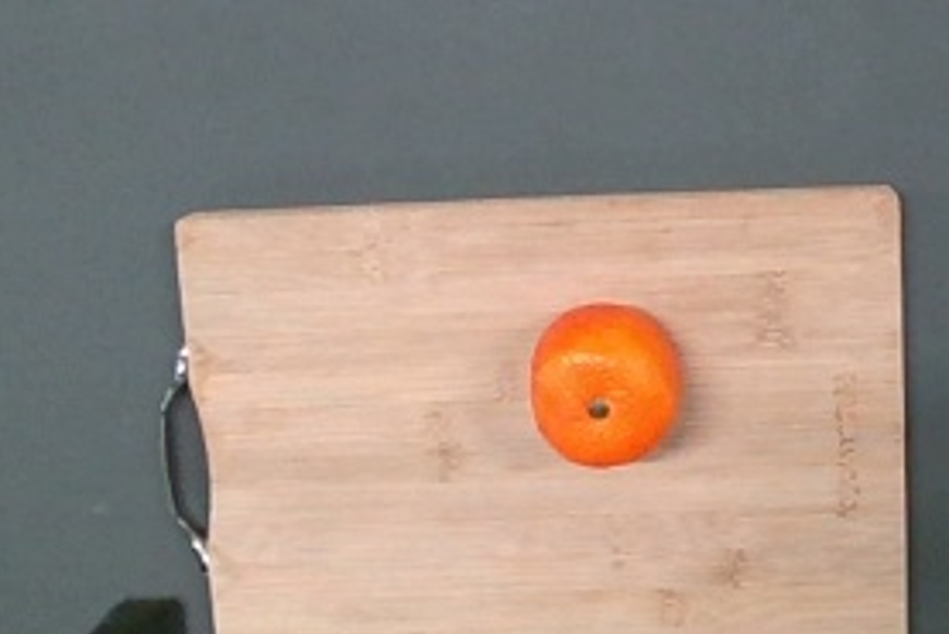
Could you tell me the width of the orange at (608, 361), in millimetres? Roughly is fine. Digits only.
62

